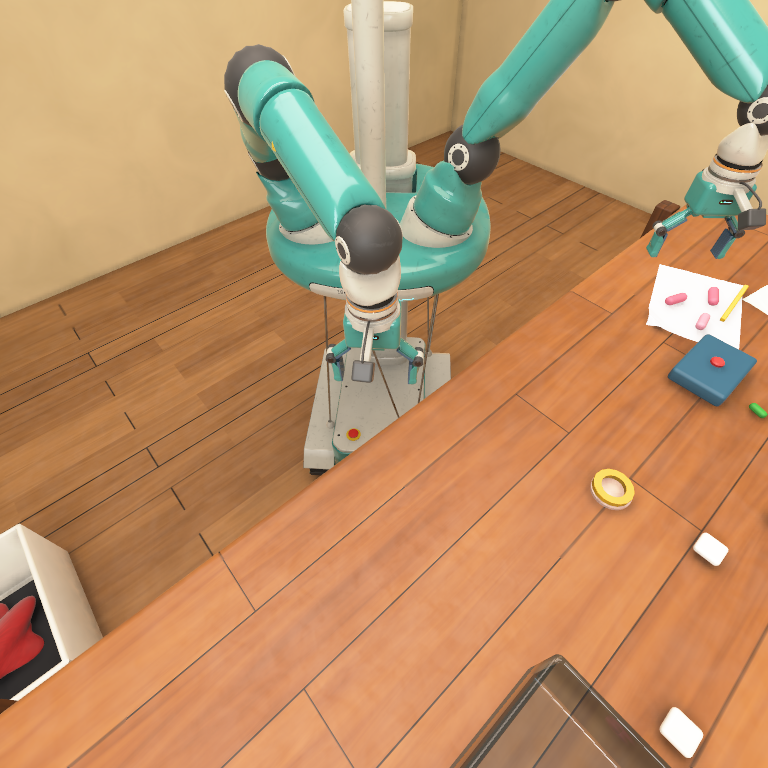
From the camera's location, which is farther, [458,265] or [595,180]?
[595,180]

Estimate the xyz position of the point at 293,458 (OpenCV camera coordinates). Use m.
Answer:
(-0.336, 0.276, 1.646)

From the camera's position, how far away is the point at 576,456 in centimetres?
83.8

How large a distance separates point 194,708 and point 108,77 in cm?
237.1

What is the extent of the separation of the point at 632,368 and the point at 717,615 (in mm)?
491

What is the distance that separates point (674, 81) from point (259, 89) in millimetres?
2649

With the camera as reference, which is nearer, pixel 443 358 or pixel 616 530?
pixel 616 530

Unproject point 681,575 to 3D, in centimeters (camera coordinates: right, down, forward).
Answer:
(47.1, 30.3, 70.2)

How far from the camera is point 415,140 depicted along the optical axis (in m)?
3.260

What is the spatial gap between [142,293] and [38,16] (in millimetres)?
1096

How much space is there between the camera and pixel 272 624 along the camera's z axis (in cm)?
66.8

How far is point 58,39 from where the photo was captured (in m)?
1.736

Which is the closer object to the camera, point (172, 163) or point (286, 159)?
point (286, 159)

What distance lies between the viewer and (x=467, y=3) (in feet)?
9.257

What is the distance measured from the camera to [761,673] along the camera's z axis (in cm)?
61.9

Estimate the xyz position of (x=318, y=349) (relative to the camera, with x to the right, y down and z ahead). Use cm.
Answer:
(-29.4, -15.5, 199.3)

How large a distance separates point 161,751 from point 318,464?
0.943 metres

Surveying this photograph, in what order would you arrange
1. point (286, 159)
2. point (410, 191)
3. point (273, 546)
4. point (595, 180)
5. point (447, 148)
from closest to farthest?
1. point (286, 159)
2. point (273, 546)
3. point (447, 148)
4. point (410, 191)
5. point (595, 180)

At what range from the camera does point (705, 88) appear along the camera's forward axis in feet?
7.079

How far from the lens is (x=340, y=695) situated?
2.005 ft

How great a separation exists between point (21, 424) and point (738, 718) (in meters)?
2.260

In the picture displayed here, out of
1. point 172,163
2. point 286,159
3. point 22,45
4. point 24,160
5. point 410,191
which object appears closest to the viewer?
point 286,159

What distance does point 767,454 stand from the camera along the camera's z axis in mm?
834
